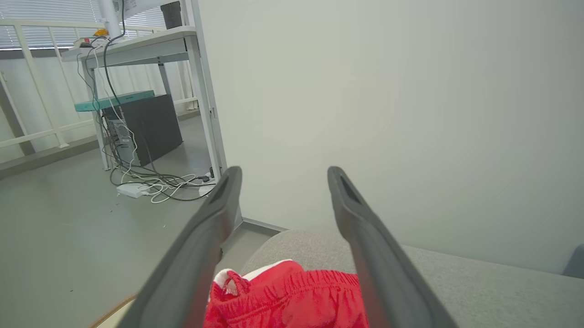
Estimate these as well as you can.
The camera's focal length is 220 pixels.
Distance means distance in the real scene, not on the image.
A straight line from the spot at pixel (540, 184) to the spot at pixel (345, 215) would be 615 mm long.
The z-distance from the camera to the spot at pixel (442, 128) is 482 mm.
The distance between the lens and the spot at pixel (138, 110) is 1559 mm.
In camera coordinates, the spot at pixel (345, 215) has a depth of 80 mm.
